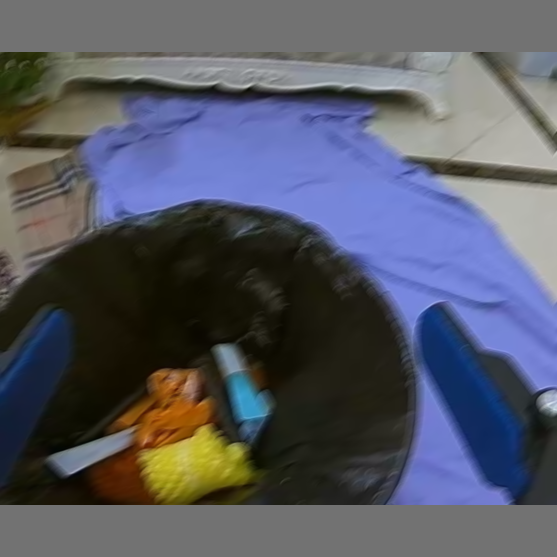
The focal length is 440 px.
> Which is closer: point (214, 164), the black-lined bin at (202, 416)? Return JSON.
{"result": "black-lined bin at (202, 416)"}
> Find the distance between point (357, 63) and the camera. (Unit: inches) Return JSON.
{"result_in": 56.6}
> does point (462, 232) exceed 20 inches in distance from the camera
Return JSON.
{"result": true}
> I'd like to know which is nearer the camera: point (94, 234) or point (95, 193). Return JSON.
{"result": "point (94, 234)"}
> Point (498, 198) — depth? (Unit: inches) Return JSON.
{"result_in": 49.8}
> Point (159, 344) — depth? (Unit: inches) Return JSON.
{"result_in": 14.7}
